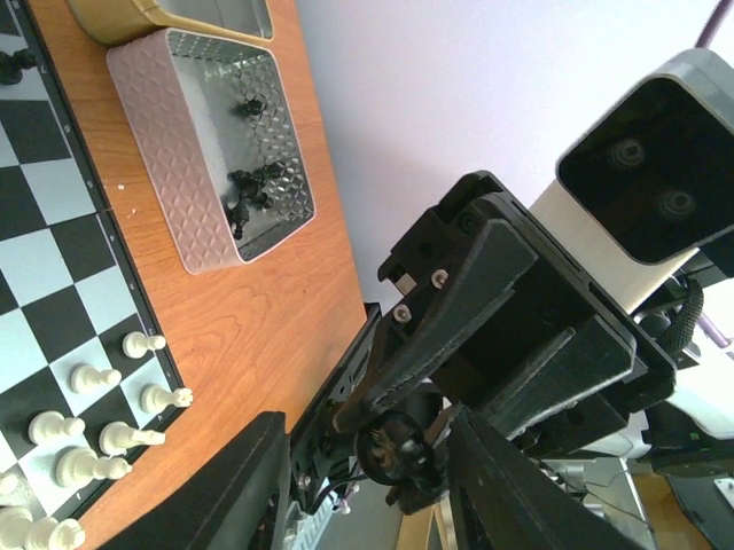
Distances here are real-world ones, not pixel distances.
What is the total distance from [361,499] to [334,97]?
61.3 centimetres

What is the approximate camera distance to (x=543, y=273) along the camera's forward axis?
0.473 ft

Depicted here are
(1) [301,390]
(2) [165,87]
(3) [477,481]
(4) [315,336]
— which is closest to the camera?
(3) [477,481]

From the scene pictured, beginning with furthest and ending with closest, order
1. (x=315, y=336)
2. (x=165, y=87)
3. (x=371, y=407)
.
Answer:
(x=315, y=336)
(x=165, y=87)
(x=371, y=407)

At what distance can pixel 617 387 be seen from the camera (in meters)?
0.157

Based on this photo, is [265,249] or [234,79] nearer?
[265,249]

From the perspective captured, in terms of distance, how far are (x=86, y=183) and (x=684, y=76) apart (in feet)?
0.926

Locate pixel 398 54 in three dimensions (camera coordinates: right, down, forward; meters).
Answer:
(0.055, -0.345, 0.693)

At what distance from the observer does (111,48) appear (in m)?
0.306

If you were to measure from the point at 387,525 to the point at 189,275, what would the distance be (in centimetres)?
55.0

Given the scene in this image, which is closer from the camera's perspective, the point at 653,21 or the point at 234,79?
the point at 234,79

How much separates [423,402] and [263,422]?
1.354 ft

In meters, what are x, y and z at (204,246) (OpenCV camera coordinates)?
(-0.119, -0.022, 0.336)

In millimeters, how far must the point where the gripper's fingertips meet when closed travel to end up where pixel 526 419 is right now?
45

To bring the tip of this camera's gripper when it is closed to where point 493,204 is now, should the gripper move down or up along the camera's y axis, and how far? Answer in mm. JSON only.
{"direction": "up", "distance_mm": 59}

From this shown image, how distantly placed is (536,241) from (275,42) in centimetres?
53.0

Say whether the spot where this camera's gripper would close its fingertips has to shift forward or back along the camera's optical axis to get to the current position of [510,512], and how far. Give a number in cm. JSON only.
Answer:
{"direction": "back", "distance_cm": 3.8}

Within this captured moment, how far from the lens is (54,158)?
0.788 feet

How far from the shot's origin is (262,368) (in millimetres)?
435

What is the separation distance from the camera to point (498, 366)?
165 millimetres

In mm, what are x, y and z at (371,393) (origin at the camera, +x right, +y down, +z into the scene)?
(2, 27, 102)

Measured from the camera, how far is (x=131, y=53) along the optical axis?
0.296m

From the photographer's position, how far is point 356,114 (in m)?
0.733

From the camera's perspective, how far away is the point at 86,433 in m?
0.235

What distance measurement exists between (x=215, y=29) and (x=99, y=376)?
0.259m

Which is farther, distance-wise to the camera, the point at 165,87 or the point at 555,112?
the point at 555,112

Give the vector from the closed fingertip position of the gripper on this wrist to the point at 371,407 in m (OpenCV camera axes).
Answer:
(0.000, -0.005, 0.006)
